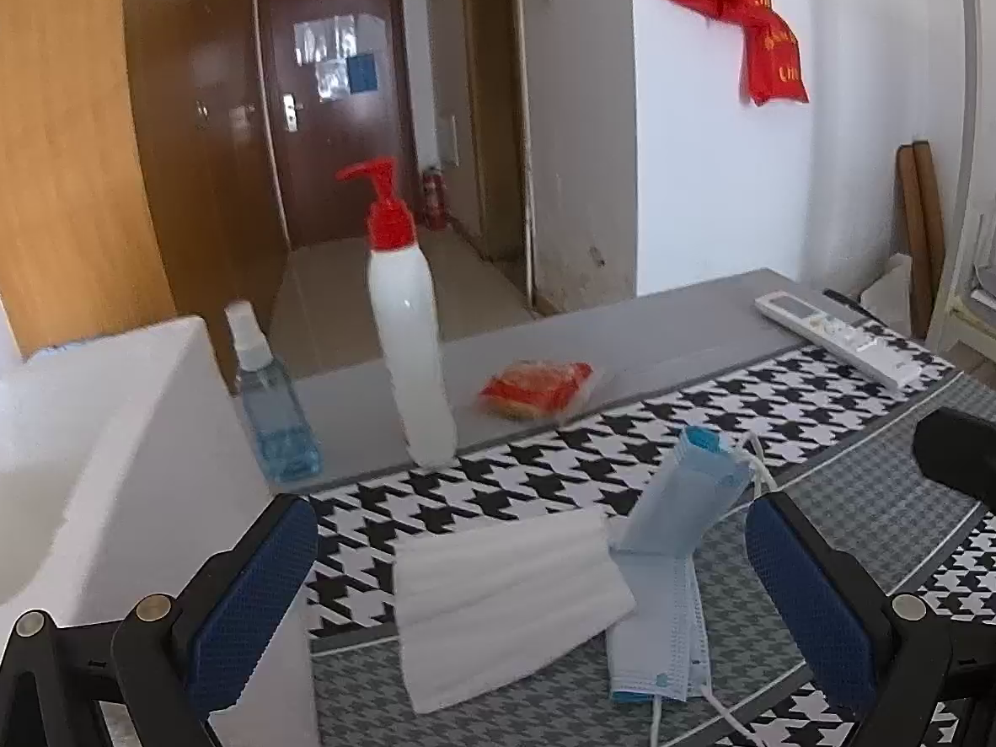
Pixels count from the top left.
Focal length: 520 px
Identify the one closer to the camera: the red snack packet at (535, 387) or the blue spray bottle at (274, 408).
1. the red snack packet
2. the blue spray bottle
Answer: 2
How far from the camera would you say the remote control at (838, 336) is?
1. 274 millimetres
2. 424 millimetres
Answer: 2
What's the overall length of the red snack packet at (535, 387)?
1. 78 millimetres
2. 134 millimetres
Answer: 1
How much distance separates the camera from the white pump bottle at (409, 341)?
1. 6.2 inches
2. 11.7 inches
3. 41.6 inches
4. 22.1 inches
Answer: 2
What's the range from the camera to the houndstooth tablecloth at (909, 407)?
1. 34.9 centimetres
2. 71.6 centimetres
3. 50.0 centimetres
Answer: 1
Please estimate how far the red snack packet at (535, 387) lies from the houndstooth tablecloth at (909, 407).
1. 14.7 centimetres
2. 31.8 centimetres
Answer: 2
